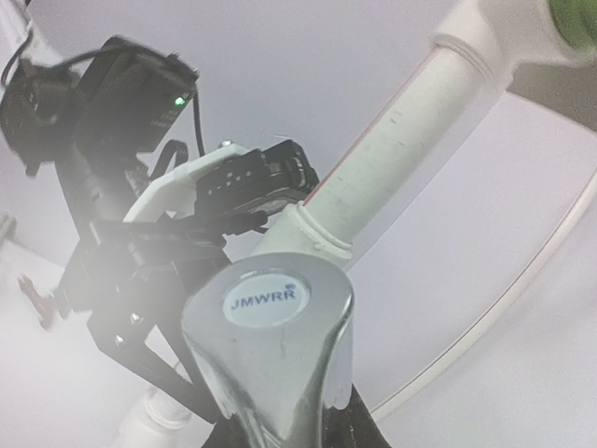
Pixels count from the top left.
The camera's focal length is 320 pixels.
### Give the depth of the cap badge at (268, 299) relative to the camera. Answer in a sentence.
The cap badge at (268, 299) sits about 3.4 in away.

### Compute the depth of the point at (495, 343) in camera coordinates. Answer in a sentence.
It's about 18.7 in away.

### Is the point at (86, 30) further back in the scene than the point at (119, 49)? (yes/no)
Yes.

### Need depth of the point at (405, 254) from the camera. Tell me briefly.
Approximately 28.8 in.

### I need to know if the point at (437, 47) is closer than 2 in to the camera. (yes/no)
No.

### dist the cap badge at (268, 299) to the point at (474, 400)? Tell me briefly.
About 22.5 in.

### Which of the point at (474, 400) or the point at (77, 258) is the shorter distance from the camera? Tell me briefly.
Looks like the point at (77, 258).

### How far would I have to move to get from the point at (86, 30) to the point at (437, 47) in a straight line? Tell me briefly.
About 20.3 in apart.

